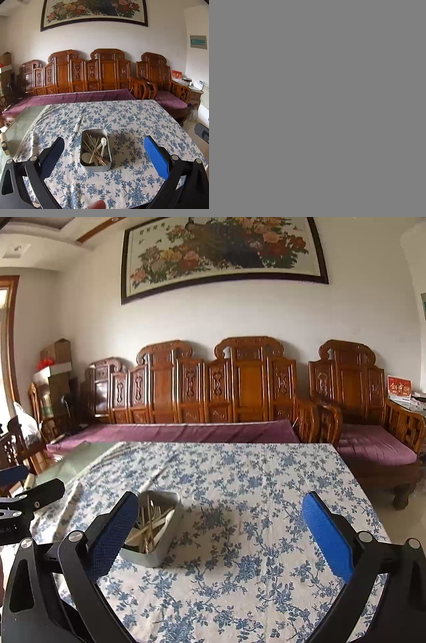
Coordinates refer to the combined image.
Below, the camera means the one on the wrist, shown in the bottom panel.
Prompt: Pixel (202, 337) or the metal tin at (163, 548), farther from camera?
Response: Pixel (202, 337)

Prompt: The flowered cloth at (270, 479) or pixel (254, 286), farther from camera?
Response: Pixel (254, 286)

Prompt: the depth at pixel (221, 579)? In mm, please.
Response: 314 mm

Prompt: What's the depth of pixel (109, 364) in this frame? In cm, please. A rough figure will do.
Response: 170 cm

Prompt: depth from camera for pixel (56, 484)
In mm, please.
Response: 132 mm

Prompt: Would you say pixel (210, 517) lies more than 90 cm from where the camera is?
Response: Nope

